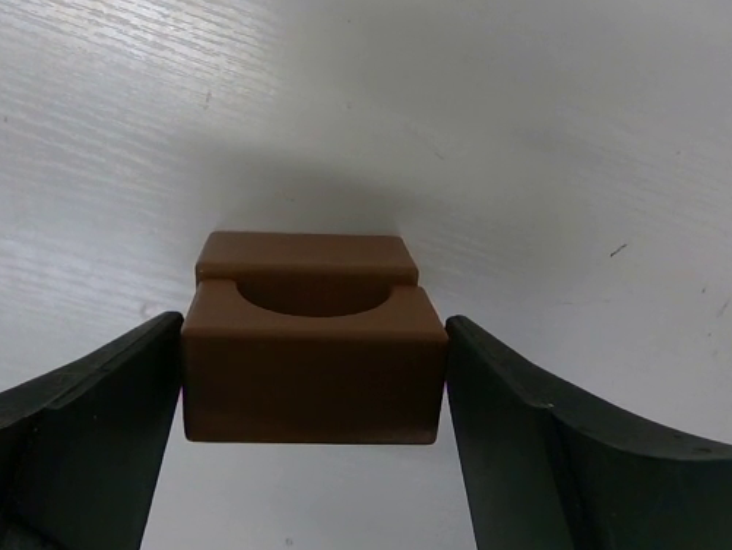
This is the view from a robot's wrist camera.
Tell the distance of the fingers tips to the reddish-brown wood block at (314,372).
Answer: The fingertips are 0.9 in from the reddish-brown wood block at (314,372).
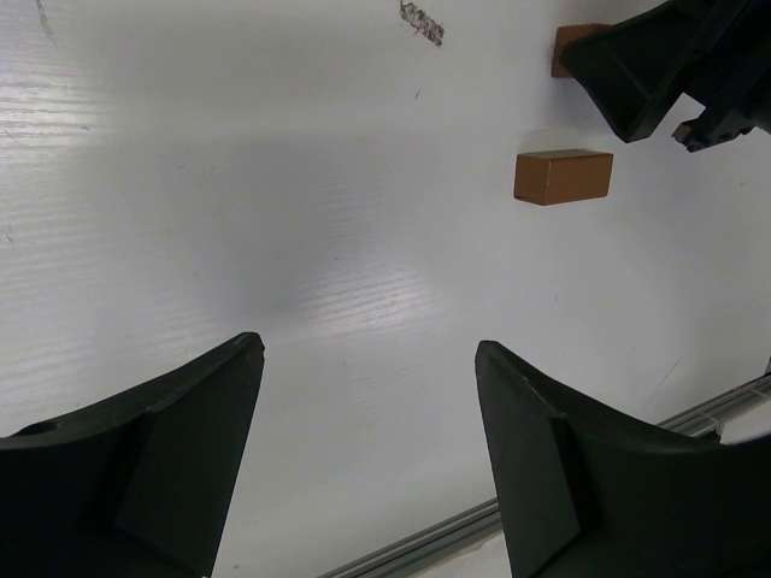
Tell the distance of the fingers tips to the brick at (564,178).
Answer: The fingertips are 8.4 in from the brick at (564,178).
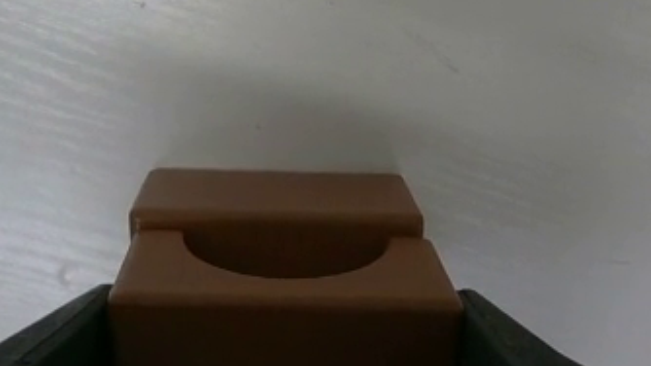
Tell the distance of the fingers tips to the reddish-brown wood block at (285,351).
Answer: The fingertips are 0.9 in from the reddish-brown wood block at (285,351).
